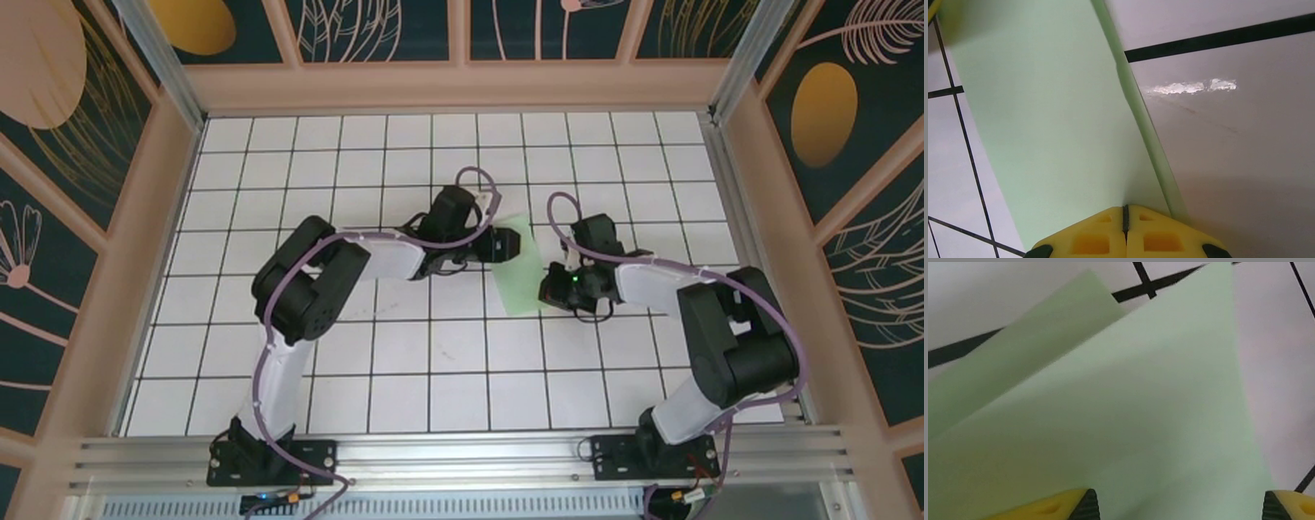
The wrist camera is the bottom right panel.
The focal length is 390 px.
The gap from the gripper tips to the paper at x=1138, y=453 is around 2.7 centimetres.
